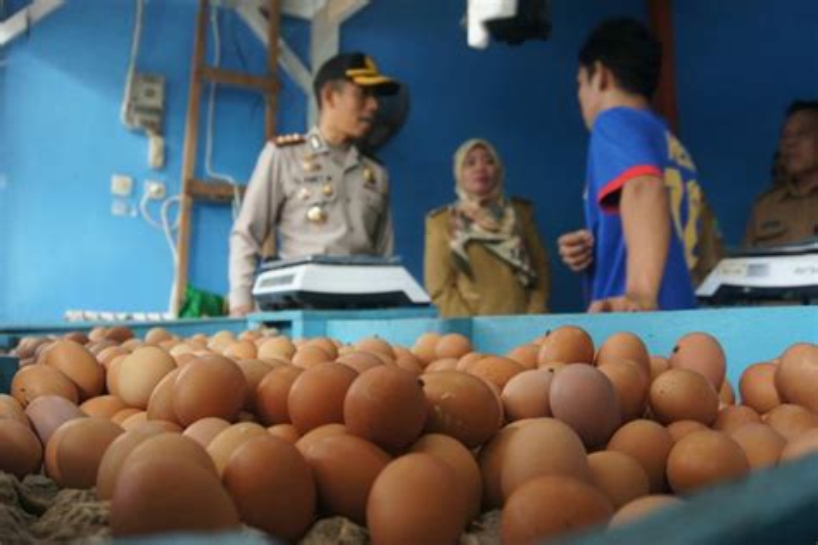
Measure the width of the police officer located at 316,183 from the image. [meters] Answer in JSON.
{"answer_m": 0.5}
depth of the police officer located at 316,183
[meters] Answer in JSON.
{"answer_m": 3.4}
Which is at less depth: the police officer's cap or the man in blue shirt? Answer in JSON.
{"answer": "man in blue shirt"}
